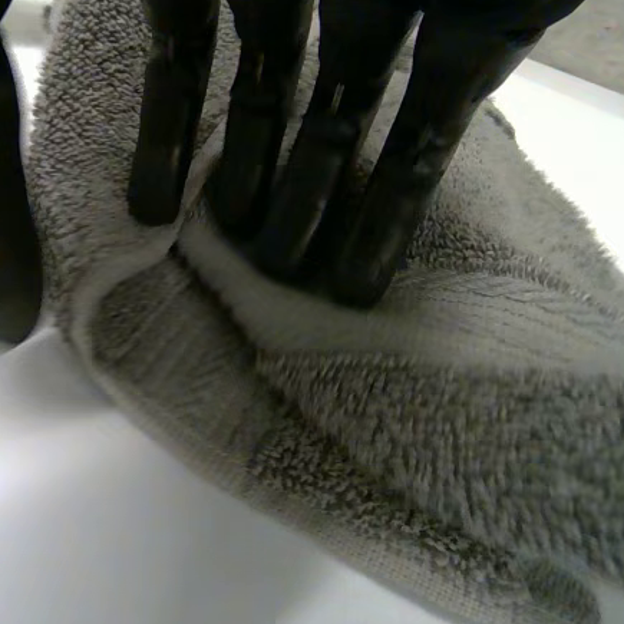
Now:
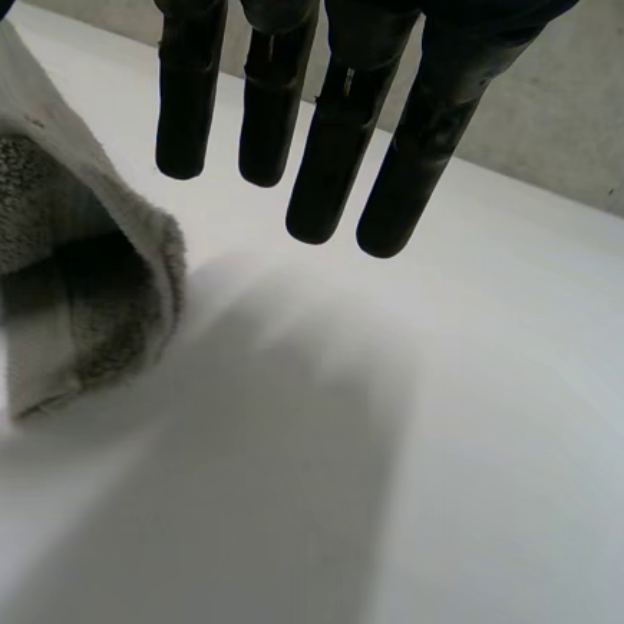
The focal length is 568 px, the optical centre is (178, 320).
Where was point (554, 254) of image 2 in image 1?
out of view
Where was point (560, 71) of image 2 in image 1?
out of view
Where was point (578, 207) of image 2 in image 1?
out of view
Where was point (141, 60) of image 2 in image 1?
[617, 110]
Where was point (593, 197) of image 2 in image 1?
out of view
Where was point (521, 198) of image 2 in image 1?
out of view
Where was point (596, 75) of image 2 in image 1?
out of view
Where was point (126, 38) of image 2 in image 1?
[574, 76]
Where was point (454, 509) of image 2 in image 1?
out of view
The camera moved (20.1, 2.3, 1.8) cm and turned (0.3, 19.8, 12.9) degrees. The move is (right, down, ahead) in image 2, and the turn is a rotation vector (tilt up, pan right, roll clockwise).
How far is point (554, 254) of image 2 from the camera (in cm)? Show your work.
Same point in image 1: out of view, so can't triangulate
Depth ≈ 38.2 cm
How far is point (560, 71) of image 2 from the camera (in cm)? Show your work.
Same point in image 1: out of view, so can't triangulate
Depth ≈ 51.1 cm
